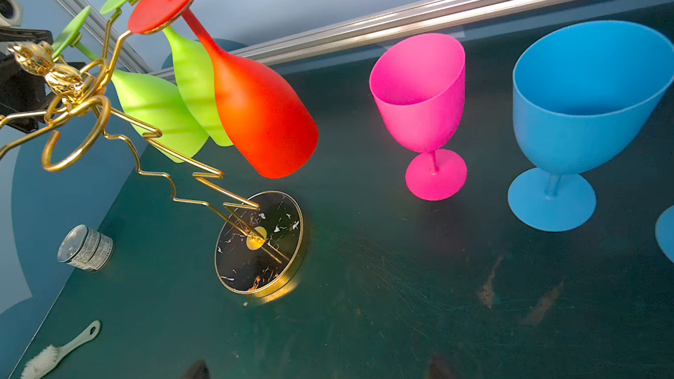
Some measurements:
How wide is the small tin can at 87,247 from the gripper's point of view? A rough figure will do. Say it as you would aloud. Nine centimetres
How far off is the small tin can at 87,247 from whoever took this picture? A rough figure will do. Say it as you would aloud. Sixty centimetres
